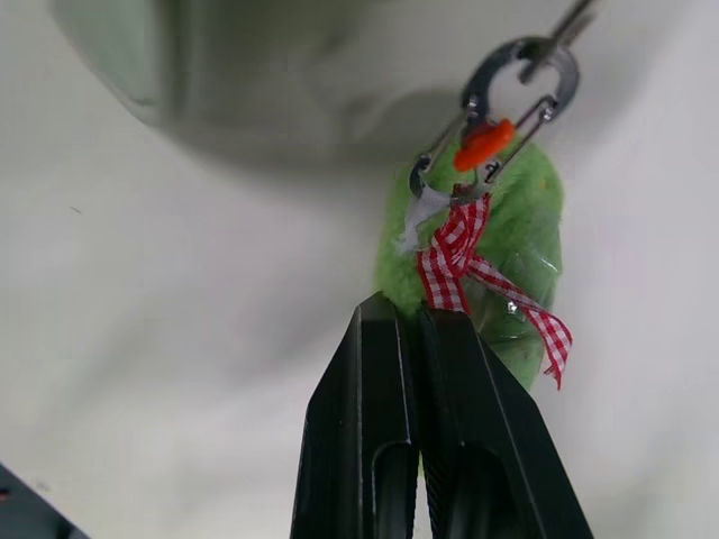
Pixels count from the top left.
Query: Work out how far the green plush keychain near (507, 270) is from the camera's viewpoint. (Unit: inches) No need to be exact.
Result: The green plush keychain near (507, 270) sits about 4 inches away.
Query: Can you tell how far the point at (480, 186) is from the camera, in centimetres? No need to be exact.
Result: 9 centimetres or so.
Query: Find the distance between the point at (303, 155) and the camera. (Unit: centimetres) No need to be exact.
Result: The point at (303, 155) sits about 10 centimetres away.
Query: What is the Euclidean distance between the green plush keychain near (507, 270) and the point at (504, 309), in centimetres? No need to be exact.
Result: About 1 centimetre, straight-line.
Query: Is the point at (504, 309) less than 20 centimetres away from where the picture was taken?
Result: yep
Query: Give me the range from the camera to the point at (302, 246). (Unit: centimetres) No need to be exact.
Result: Close to 10 centimetres.
